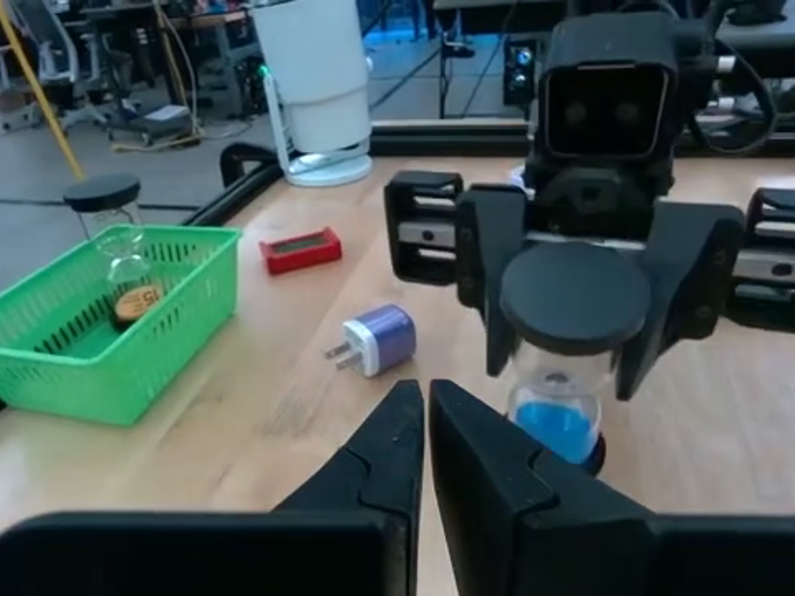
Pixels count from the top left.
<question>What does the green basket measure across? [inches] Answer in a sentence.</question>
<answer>I'd say 6.2 inches.</answer>
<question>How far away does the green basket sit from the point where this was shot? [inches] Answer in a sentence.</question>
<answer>It's 14.4 inches away.</answer>
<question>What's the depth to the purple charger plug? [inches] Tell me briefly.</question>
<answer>About 11.8 inches.</answer>
